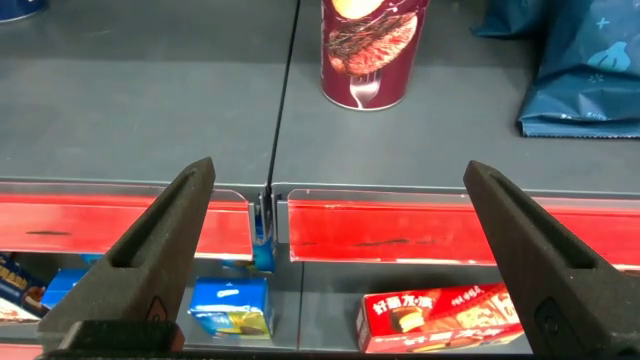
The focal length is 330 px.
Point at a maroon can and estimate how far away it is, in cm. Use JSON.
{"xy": [372, 28], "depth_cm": 20.5}
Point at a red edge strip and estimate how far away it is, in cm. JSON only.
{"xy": [352, 231], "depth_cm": 20.5}
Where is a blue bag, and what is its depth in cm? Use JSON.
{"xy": [583, 98], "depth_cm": 21.9}
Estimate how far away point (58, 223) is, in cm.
20.8
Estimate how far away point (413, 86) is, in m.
0.272
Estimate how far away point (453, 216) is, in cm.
19.9
